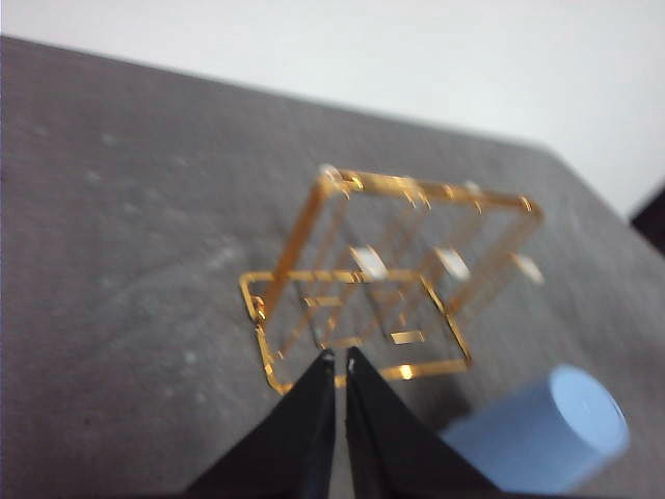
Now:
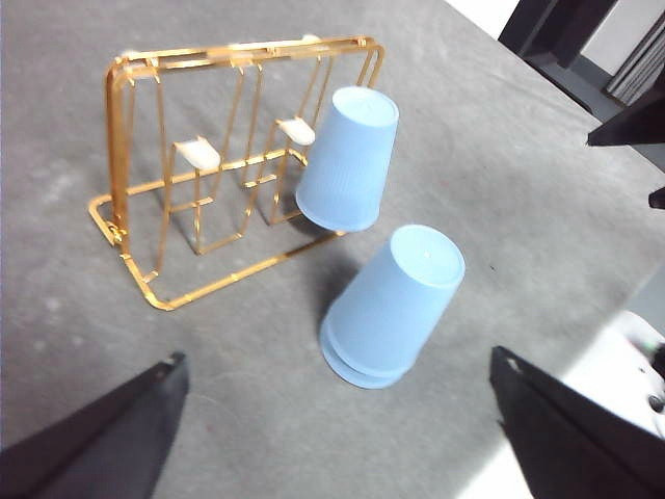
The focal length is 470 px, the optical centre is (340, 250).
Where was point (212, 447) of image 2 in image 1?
out of view
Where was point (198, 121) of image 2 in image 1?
[345, 230]
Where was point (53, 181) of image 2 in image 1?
[220, 251]
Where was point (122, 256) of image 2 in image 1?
[257, 331]
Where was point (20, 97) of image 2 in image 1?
[212, 177]
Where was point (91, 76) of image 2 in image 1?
[271, 175]
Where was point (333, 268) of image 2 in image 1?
[438, 400]
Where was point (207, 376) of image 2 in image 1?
hidden
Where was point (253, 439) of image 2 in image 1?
out of view
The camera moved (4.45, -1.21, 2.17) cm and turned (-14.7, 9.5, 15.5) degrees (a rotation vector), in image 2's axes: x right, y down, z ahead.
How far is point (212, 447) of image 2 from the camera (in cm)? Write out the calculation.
In image 1: out of view, so can't triangulate
Depth by eye ≈ 32.8 cm
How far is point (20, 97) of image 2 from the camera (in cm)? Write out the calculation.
In image 1: (212, 177)
Lens distortion: small
Without the rotation = (212, 177) rotated by (14.7, -9.5, -15.5) degrees = (76, 92)
Disparity in x = 76 − 20 = 56 px
Pixels from centre = 76 − 340 = -264 px
Depth = (focal length × move right − pixels from centre × move ahead) / disparity = (470 × 4.45 − (-264) × 2.17) / 56 = (2091.5 − (-572.88)) / 56 = 2664.38 / 56 = 47.6 cm
